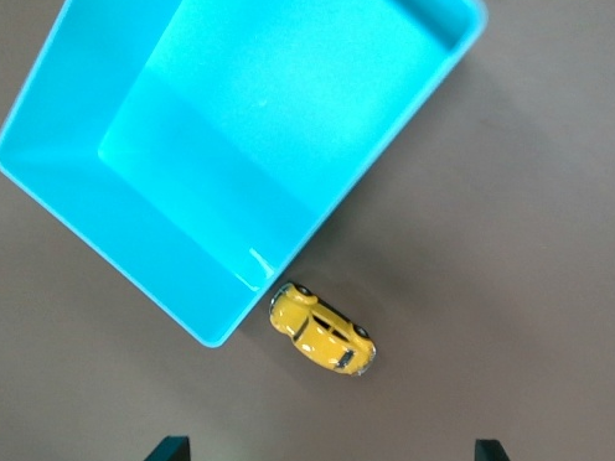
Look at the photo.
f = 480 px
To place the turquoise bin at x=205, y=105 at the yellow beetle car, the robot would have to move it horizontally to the right in the image.
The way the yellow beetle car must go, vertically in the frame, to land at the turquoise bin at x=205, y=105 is up.
